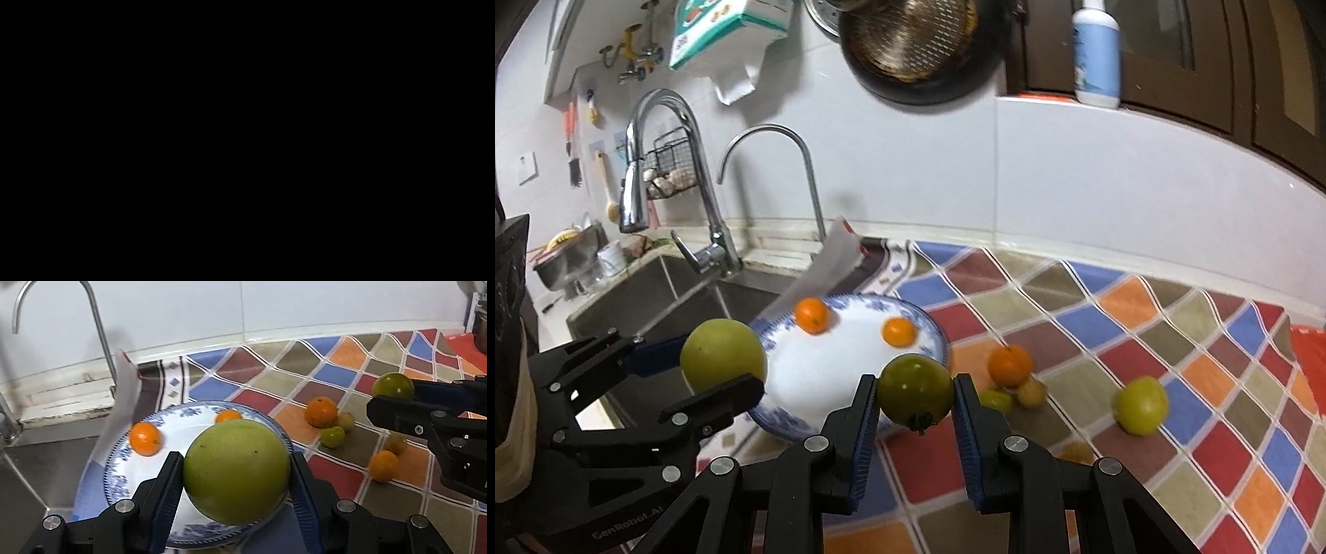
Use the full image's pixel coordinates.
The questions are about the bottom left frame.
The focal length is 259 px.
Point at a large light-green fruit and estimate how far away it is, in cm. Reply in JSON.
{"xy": [235, 472], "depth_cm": 9.1}
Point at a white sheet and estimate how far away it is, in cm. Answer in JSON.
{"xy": [120, 409], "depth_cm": 34.0}
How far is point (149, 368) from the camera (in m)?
0.436
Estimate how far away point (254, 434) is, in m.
0.101
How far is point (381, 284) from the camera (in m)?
0.461
